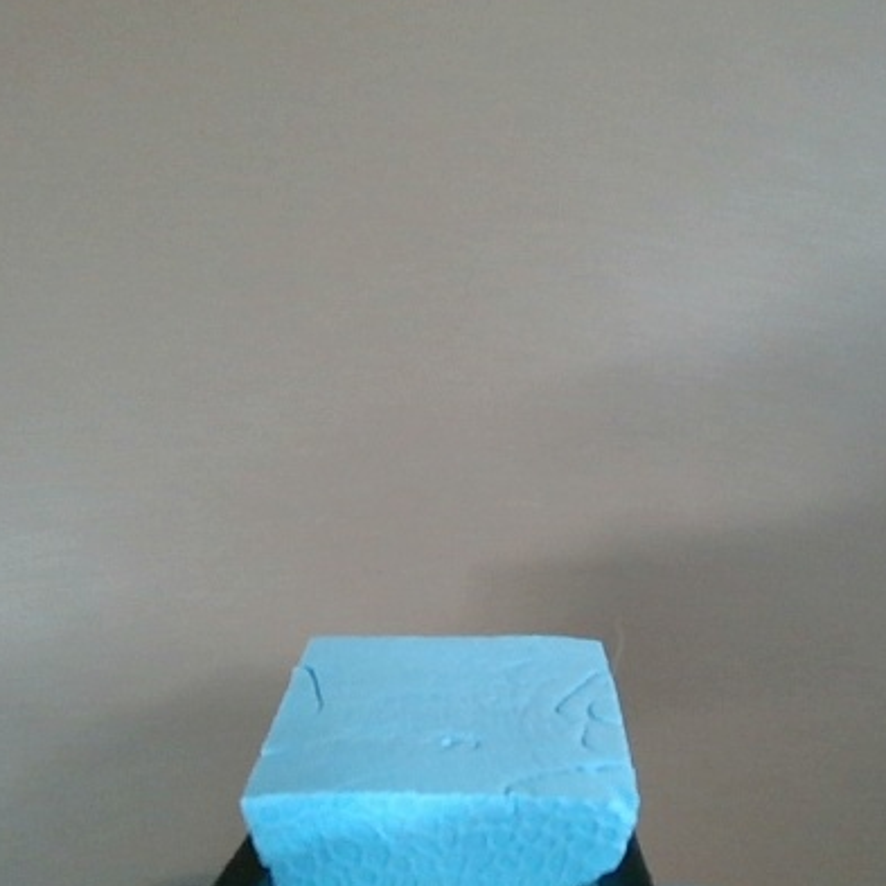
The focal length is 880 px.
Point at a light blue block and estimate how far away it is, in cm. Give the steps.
Location: (438, 805)
Opposite edges: (262, 856), (621, 856)
Span in the image = 621 - 262 = 359 px
True span: about 5.3 cm
Depth = focal length * true span / span in the image = 880 * 5.3 / 359 = 13.0 cm
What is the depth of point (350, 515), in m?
0.279
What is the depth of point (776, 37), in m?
0.282
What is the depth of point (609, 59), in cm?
27.8
